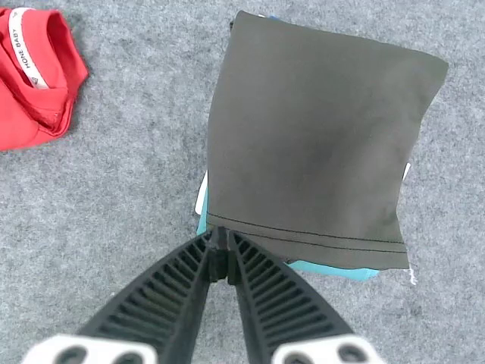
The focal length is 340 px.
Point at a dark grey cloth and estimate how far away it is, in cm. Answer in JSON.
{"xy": [317, 111], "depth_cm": 24.2}
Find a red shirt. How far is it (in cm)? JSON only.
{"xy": [42, 68], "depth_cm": 24.3}
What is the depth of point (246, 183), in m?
0.24
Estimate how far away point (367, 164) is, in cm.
24.3
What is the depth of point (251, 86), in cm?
24.0
